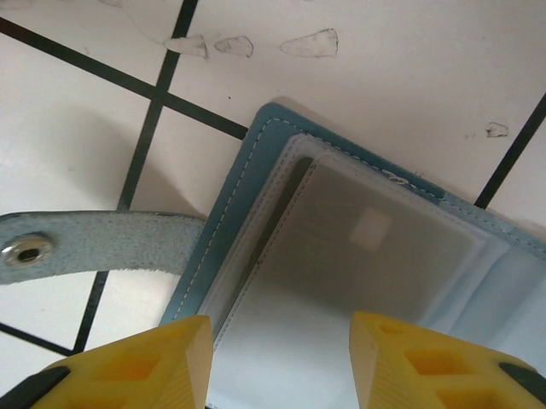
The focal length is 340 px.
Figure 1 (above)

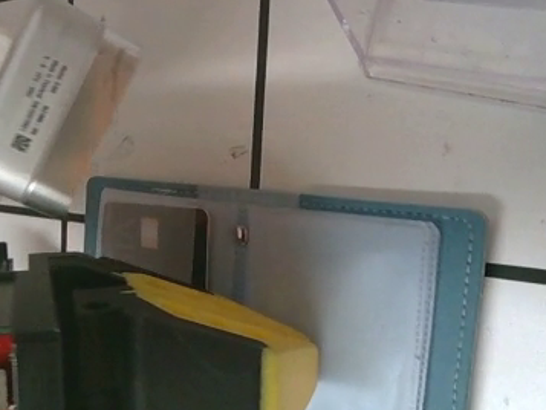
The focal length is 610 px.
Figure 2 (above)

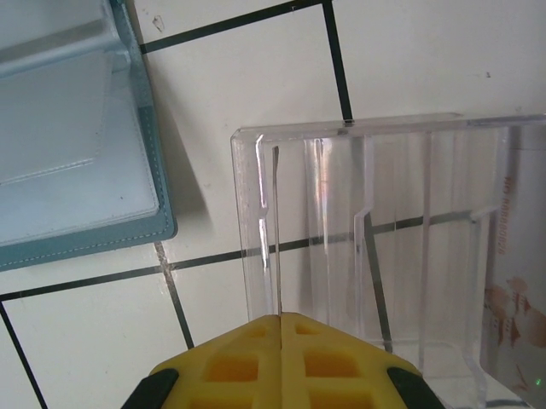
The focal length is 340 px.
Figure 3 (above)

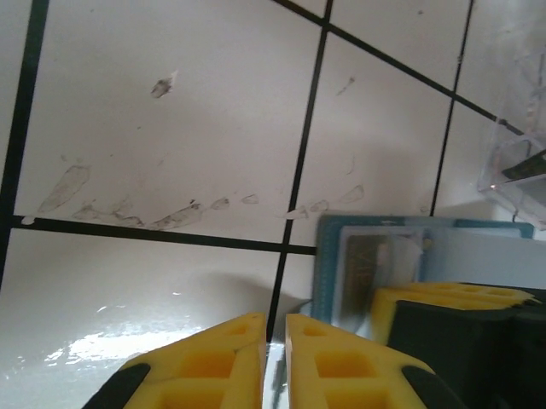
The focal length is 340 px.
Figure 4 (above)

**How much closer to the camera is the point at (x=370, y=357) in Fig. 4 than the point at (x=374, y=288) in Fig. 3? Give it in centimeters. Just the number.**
9.2

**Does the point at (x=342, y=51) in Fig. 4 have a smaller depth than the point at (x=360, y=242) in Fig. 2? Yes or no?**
yes

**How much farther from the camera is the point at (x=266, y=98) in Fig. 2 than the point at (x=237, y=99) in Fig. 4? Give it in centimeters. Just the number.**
7.5

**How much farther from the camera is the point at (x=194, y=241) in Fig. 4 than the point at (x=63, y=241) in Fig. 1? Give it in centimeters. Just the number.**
3.9

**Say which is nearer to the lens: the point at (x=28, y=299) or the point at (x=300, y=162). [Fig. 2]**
point at (x=28, y=299)

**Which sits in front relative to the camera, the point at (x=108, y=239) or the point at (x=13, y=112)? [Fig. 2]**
point at (x=13, y=112)

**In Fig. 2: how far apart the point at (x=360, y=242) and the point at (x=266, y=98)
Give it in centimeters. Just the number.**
5.8

